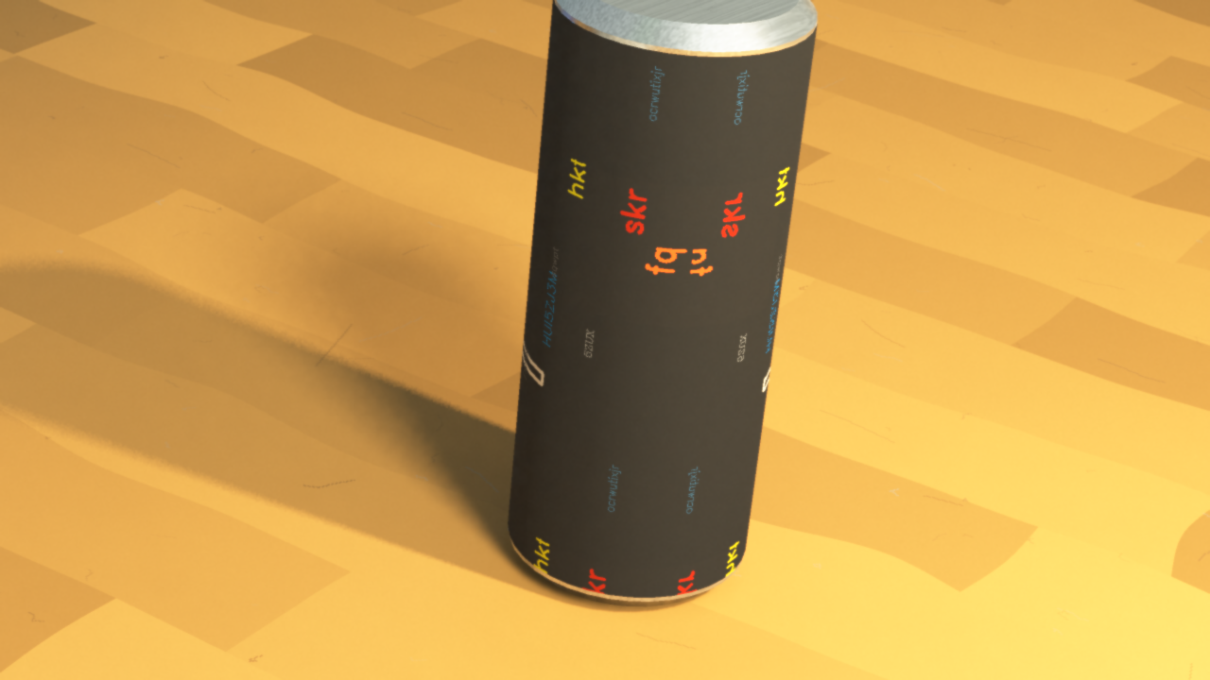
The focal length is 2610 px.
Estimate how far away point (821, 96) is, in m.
0.832
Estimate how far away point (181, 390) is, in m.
0.628
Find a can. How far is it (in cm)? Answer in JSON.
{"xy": [655, 289], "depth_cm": 52.3}
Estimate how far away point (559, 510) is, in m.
0.553
